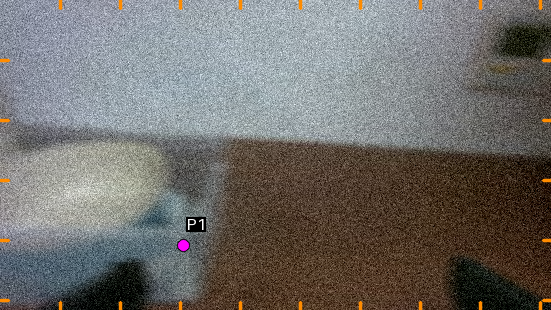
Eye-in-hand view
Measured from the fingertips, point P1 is 167mm away.
